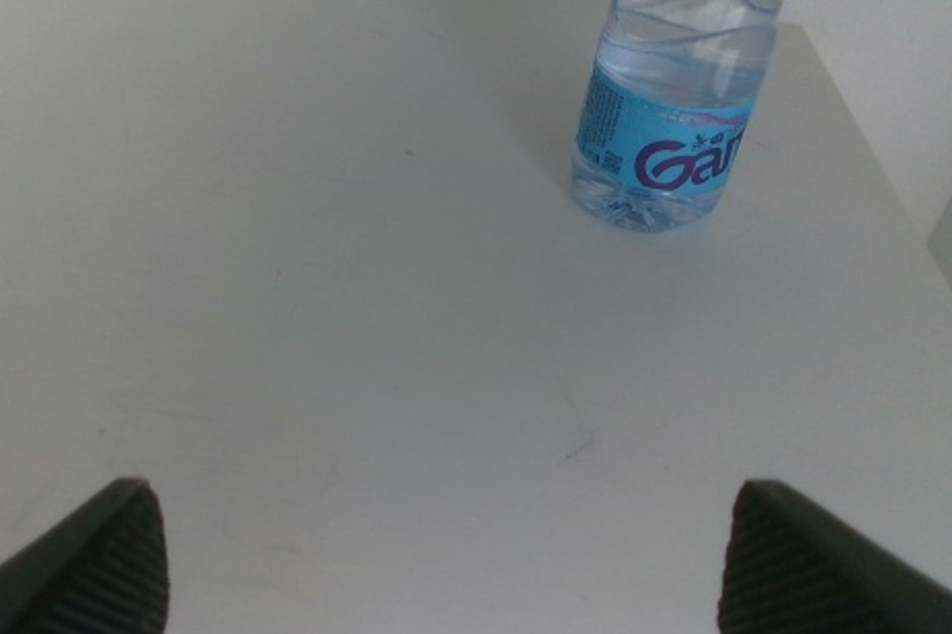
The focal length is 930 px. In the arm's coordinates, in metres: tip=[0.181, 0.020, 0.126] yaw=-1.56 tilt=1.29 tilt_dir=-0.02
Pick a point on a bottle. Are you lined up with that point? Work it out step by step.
Bottle: at (686, 40)
Going straight down, the gripper lands: below the picture
Gap right in the picture ~ 0.102 m
Gap up in the picture ~ 0.260 m
Picture right, in the arm's axes = (cos(yaw), sin(yaw)) = (cos(-1.56), sin(-1.56)) = (0.011, -1.000)
Picture up, in the arm's axes = (-sin(yaw), cos(yaw)) = (1.000, 0.011)
Move = gap right * picture right + gap up * picture up = 0.102 * (0.011, -1.000) + 0.260 * (1.000, 0.011) = (0.261, -0.099) m
New position = tip + move = (0.181, 0.020) + (0.261, -0.099) = (0.442, -0.079) m
Length of the move = sqrt(0.261**2 + (-0.099)**2) = 0.279 m
Lined up (within 0.02 m)? 0.279 >= 0.02, so no
